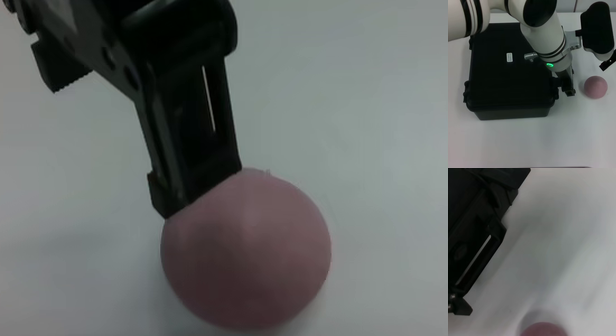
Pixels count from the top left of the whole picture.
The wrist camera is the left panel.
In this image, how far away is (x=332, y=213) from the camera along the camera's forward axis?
306 mm

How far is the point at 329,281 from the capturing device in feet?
0.983

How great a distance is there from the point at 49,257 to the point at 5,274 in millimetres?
22

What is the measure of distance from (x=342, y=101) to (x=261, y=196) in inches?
2.40

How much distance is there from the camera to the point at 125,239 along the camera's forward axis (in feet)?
1.013

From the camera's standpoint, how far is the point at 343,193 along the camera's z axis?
30.7 cm

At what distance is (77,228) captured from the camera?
1.021 feet

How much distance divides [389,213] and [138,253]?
0.367ft

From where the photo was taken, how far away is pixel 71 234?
31.1cm

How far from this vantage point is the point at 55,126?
0.323 m

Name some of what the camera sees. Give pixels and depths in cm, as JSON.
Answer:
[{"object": "peach", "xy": [245, 249], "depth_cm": 28.4}]

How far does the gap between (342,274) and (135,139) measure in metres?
0.111

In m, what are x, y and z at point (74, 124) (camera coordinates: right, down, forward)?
(-0.071, -0.021, 0.322)

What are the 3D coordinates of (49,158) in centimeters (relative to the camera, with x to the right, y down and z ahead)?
(-8.2, -0.5, 31.9)

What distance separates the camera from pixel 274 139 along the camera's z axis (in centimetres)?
31.5
